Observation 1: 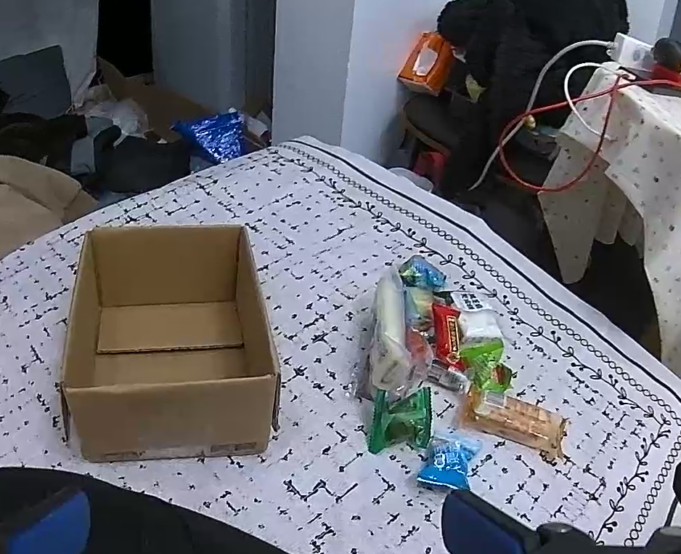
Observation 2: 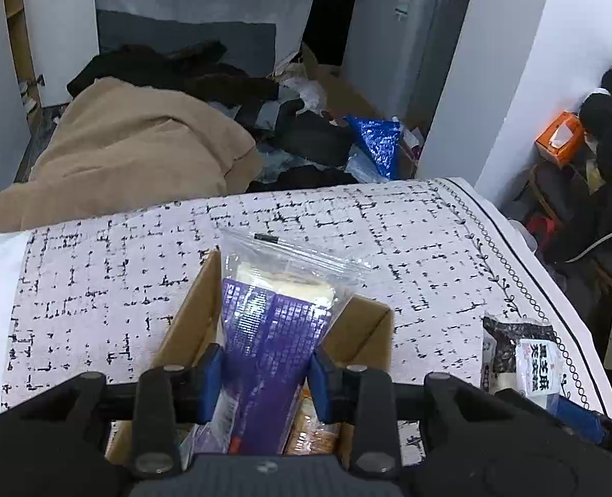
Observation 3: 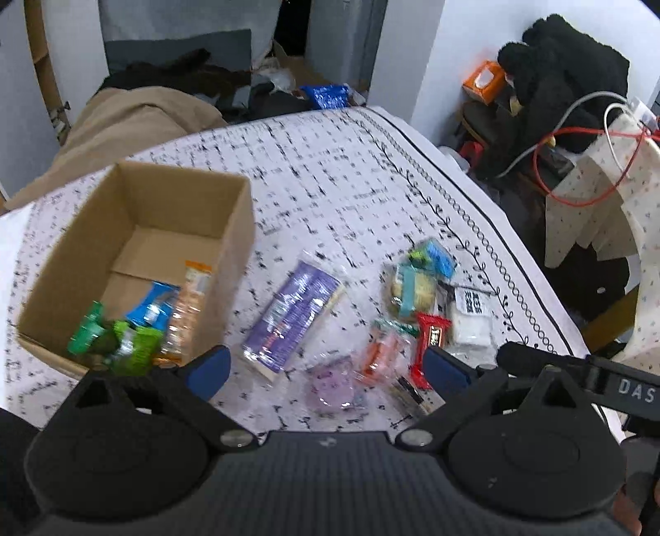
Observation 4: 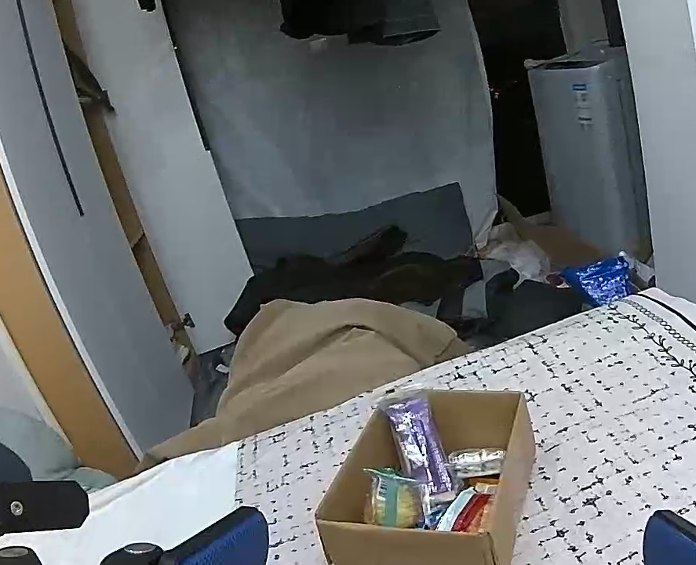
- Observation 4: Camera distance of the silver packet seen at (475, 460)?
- The camera is 0.567 metres from the silver packet seen at (475, 460).
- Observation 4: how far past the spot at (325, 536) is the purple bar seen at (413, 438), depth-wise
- Roughly 0.100 metres.
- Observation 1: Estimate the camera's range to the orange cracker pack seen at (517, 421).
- The orange cracker pack seen at (517, 421) sits about 0.468 metres away.
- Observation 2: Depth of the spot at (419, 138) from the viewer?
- 1.254 metres or so.
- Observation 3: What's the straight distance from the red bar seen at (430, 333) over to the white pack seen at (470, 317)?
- approx 0.053 metres
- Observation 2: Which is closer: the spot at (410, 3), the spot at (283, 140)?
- The closer one is the spot at (410, 3).
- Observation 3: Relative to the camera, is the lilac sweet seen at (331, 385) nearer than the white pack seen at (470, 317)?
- yes
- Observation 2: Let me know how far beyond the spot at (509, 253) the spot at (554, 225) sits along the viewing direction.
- I'd say 0.280 metres.
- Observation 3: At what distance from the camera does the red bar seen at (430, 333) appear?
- That's 0.275 metres.
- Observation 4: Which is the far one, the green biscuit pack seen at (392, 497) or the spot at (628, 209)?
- The spot at (628, 209) is further away.
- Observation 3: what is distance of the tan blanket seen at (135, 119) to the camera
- That's 0.586 metres.
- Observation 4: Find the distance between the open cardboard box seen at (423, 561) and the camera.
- The open cardboard box seen at (423, 561) sits about 0.448 metres away.
